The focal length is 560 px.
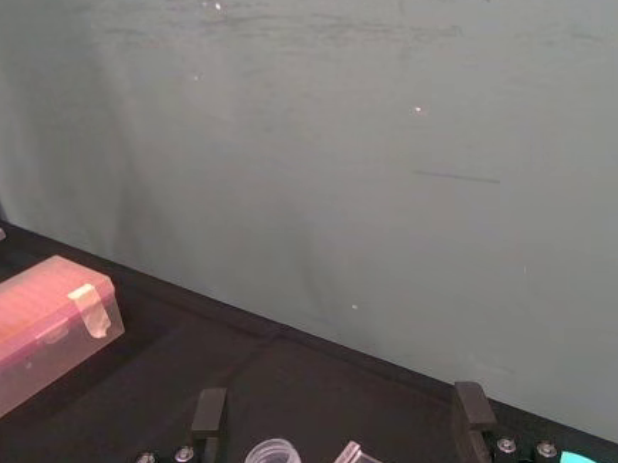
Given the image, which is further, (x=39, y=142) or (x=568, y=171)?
(x=39, y=142)

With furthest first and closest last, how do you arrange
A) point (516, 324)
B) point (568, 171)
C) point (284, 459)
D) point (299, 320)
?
1. point (299, 320)
2. point (516, 324)
3. point (568, 171)
4. point (284, 459)

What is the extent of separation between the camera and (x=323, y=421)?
365 millimetres

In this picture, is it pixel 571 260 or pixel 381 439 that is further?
pixel 571 260

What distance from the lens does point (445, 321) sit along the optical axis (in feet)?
2.71

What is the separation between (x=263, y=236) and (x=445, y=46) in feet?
1.54

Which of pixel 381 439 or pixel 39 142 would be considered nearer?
pixel 381 439

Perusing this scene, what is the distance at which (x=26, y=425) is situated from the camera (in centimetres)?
39.2

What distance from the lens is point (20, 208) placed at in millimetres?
1521

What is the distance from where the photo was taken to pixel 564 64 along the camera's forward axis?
560mm

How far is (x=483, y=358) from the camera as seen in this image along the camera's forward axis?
822 mm

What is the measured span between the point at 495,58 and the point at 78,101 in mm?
827

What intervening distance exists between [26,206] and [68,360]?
47.80 inches

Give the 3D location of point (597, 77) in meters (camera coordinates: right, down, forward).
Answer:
(0.289, -0.155, 0.547)

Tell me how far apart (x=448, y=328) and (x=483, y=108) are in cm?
34.6

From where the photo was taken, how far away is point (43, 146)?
1274 mm

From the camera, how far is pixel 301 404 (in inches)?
14.89

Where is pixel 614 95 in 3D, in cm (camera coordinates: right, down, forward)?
(30.6, -13.6, 54.7)

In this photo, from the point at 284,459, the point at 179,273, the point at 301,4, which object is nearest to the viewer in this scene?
the point at 284,459

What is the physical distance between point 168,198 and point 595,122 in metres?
0.76

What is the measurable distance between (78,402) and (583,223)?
1.789 feet

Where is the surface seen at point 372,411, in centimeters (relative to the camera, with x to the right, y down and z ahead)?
(4.2, 11.7, 36.8)

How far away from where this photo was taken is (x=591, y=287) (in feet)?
2.18
